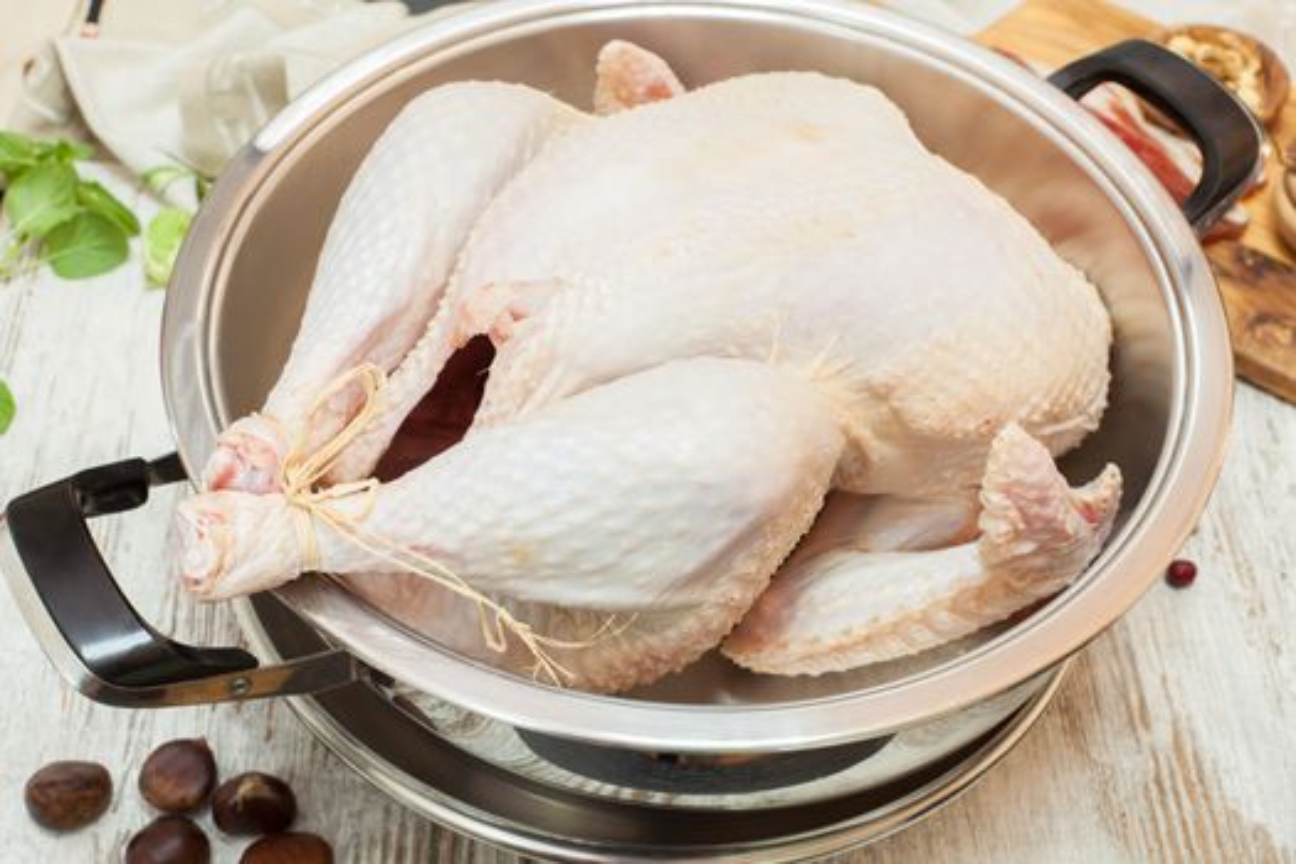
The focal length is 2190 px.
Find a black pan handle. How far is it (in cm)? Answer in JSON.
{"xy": [1188, 112], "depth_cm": 89.8}
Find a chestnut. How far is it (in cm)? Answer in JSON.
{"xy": [67, 796], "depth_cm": 83.0}
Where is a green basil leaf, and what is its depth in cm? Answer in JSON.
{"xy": [85, 245], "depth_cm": 102.9}
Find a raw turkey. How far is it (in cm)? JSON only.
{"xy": [680, 383], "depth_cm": 74.5}
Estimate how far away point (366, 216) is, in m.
0.806
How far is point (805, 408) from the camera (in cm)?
76.2
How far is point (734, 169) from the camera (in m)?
0.803
